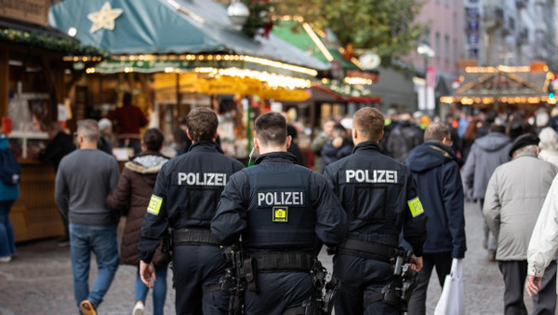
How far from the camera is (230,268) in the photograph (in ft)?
16.7

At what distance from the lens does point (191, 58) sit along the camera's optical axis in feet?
51.0

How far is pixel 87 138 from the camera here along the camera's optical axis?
8070mm

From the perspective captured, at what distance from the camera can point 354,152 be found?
5.87 meters

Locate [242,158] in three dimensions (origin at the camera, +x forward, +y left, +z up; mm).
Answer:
(17484, 744, -28)

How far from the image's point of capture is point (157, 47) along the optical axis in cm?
1573

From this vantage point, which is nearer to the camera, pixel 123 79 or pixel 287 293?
pixel 287 293

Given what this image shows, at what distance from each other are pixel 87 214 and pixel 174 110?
11224 mm

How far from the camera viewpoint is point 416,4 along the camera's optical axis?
115ft

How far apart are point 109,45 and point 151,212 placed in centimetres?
1067

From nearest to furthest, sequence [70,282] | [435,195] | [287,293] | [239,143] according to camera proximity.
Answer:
[287,293], [435,195], [70,282], [239,143]

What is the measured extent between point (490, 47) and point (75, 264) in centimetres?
6253

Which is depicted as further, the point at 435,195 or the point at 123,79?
the point at 123,79

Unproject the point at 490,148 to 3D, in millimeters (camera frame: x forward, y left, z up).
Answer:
(12094, -2964, 124)

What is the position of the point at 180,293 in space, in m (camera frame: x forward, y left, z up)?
(5.98, 0.68, -0.94)

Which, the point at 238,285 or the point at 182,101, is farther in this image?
the point at 182,101

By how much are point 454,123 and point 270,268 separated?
2274cm

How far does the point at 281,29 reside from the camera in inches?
1357

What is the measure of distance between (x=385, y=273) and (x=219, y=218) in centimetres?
125

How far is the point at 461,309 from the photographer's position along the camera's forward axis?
23.2 ft

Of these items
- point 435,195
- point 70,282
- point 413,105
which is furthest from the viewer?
point 413,105

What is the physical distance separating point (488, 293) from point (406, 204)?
14.5ft

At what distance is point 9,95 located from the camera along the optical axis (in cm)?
1387
